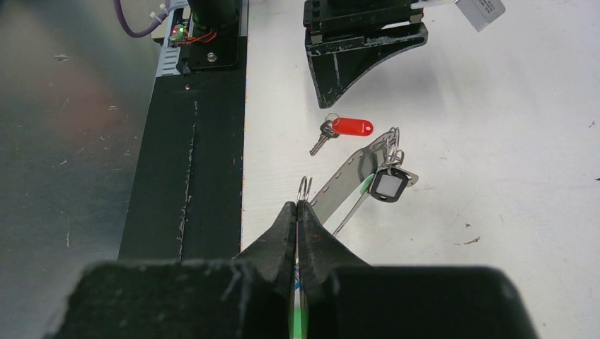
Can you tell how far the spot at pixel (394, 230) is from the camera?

approx. 30.7cm

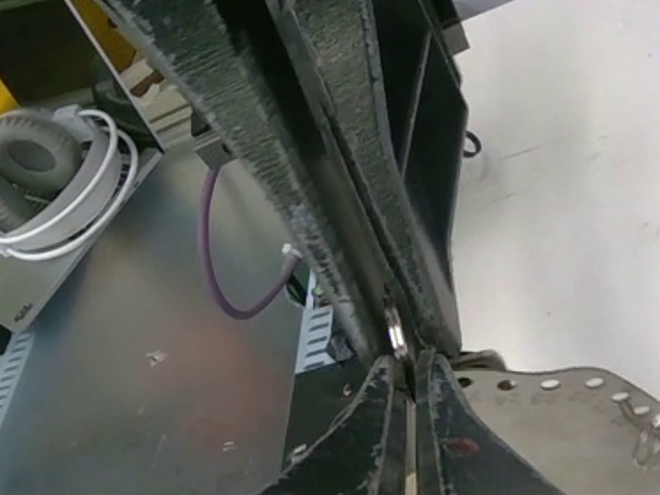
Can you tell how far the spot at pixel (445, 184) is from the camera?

approx. 18.0cm

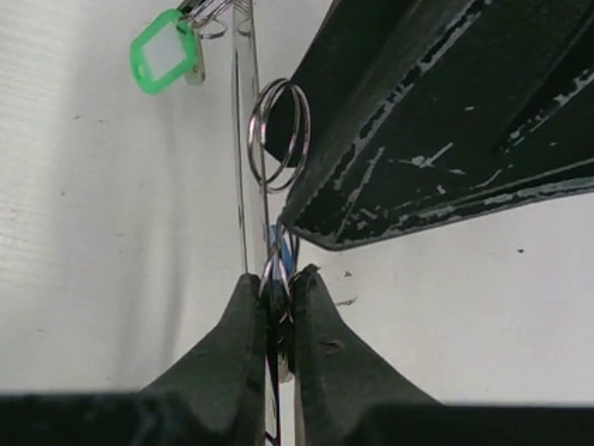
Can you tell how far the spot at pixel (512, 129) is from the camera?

approx. 9.4cm

